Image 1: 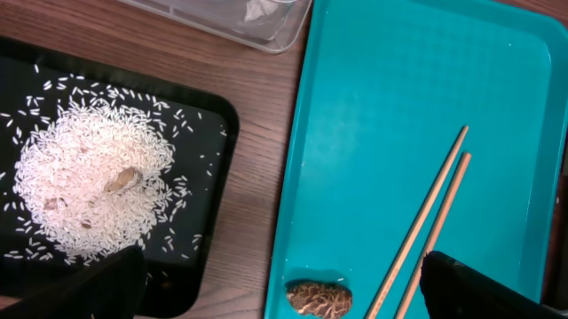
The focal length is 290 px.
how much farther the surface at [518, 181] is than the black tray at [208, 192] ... 0.055 m
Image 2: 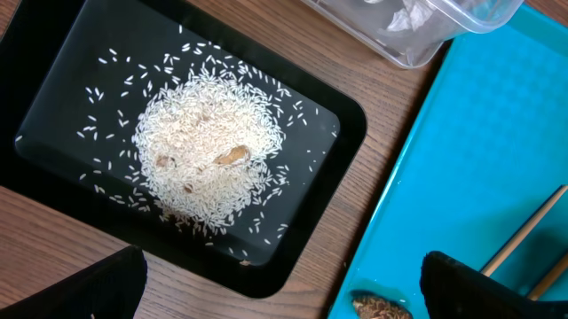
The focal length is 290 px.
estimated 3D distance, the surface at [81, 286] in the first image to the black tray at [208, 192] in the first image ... 0.205 m
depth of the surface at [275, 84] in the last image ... 0.262 m
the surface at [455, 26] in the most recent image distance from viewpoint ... 0.195 m
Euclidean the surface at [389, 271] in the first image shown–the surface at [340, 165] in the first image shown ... 0.124 m
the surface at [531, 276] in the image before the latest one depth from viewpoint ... 0.320 m
